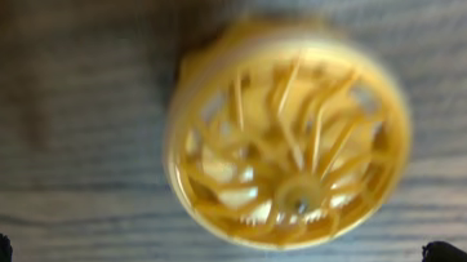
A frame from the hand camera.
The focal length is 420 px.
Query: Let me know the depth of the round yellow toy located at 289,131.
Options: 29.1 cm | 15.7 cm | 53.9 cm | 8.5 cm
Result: 8.5 cm
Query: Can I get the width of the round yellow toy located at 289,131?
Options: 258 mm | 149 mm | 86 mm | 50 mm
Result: 50 mm
